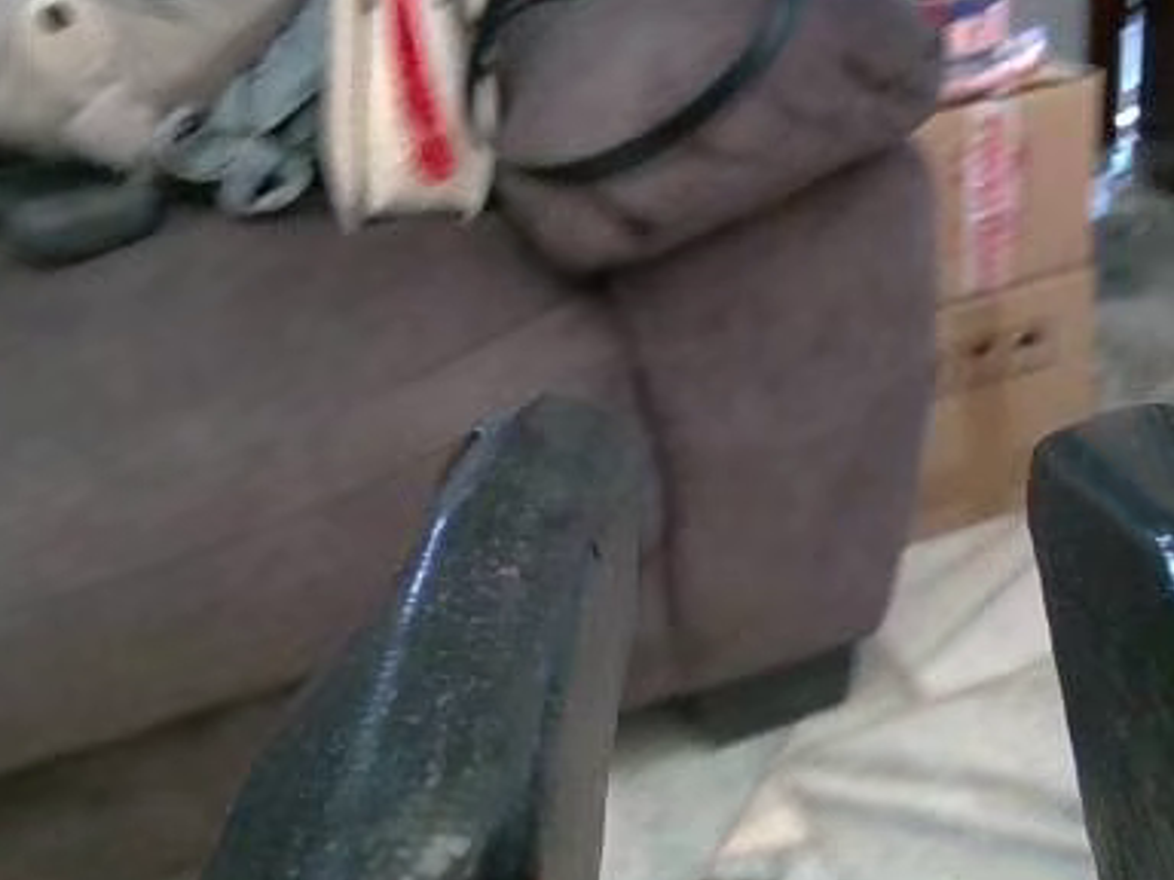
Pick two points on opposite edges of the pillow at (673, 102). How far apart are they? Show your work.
Actual span ≈ 28.1 cm
Endpoints: (500, 166), (919, 13)
Apparent span = √((919 − 500)² + (166 − 13)²) = 446 px
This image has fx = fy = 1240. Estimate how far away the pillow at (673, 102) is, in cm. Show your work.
Distance from the camera = focal length × actual span ÷ apparent span = 1240 × 28.1 ÷ 446 = 78.1 cm
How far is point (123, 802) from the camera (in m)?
0.801
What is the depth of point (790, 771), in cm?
96.1
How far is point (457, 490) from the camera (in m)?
0.082
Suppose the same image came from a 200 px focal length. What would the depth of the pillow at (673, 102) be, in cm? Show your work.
Distance from the camera = focal length × actual span ÷ apparent span = 200 × 28.1 ÷ 446 = 12.6 cm
